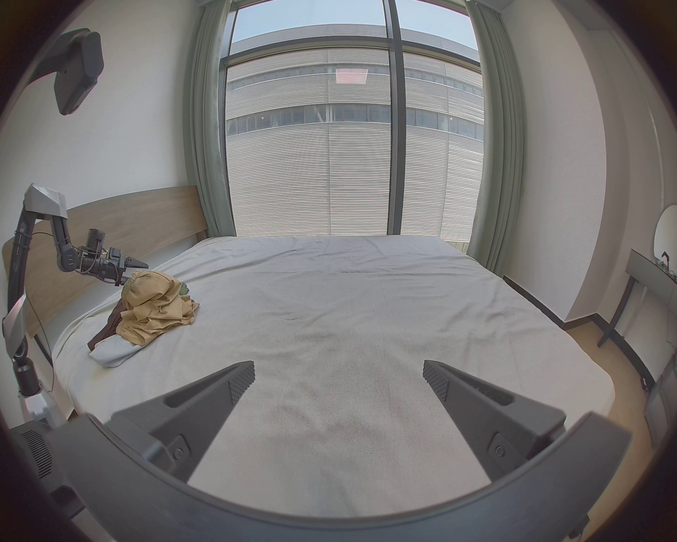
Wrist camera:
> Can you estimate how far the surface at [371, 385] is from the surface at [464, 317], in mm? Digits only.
369
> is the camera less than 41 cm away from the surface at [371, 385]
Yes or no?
Yes.
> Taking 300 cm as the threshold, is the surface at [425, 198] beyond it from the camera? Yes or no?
No.
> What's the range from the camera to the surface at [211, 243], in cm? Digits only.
123.9
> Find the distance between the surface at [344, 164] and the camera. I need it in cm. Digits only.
132.2
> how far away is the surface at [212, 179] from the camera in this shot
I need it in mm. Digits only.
1164
